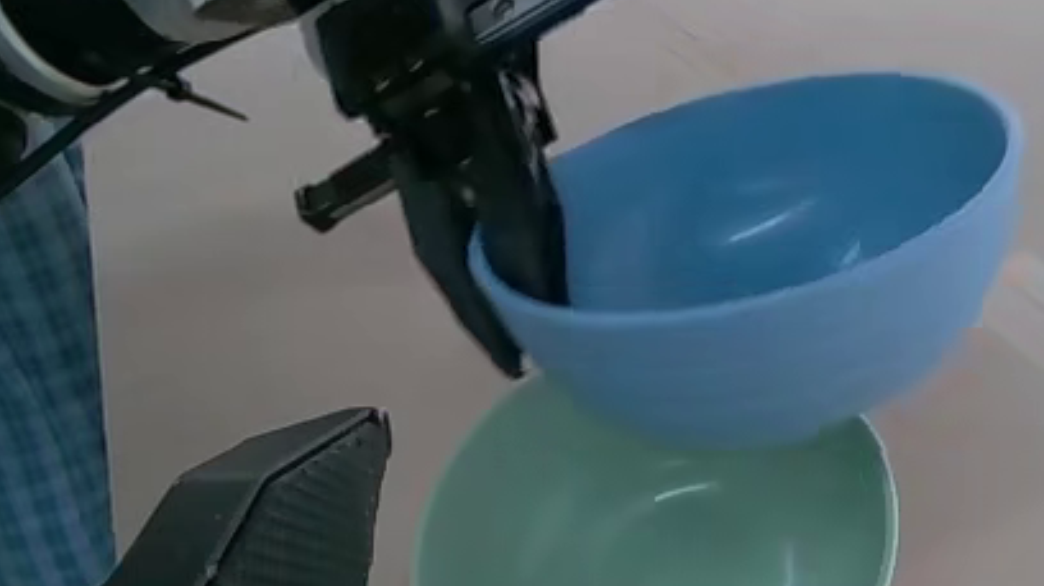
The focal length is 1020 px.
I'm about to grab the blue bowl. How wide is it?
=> 12.2 cm
